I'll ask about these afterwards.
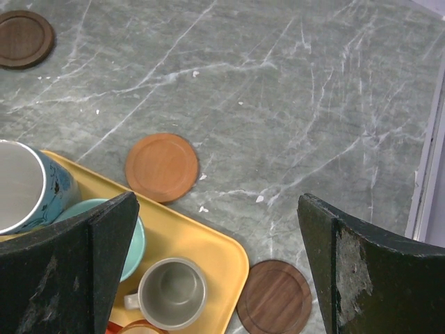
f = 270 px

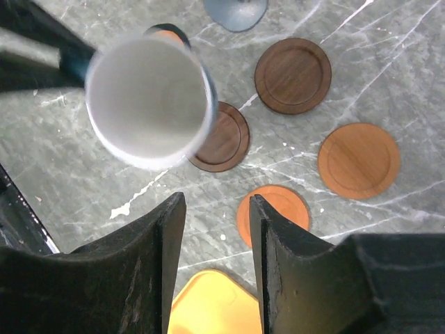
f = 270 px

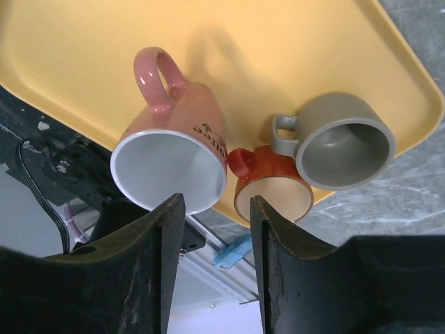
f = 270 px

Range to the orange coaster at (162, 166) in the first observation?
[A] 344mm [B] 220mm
[A]
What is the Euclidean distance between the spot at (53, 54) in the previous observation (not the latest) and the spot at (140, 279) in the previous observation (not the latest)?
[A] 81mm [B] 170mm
[B]
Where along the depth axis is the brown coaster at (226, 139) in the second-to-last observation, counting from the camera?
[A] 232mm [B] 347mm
[B]
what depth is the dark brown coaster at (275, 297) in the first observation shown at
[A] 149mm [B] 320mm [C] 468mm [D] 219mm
[B]
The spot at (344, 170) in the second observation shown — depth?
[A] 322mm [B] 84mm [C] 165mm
[A]
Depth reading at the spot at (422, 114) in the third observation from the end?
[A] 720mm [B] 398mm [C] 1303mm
[B]
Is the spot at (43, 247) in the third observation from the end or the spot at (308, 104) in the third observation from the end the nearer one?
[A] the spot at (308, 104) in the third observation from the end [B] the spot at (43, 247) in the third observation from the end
[B]
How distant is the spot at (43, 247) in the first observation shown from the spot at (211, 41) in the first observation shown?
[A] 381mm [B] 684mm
[A]
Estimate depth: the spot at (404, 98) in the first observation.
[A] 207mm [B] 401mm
[B]
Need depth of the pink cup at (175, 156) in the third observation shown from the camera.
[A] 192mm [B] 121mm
[A]
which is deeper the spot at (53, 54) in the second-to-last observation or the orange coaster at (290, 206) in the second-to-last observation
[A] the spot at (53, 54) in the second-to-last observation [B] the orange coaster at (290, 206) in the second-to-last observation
[B]
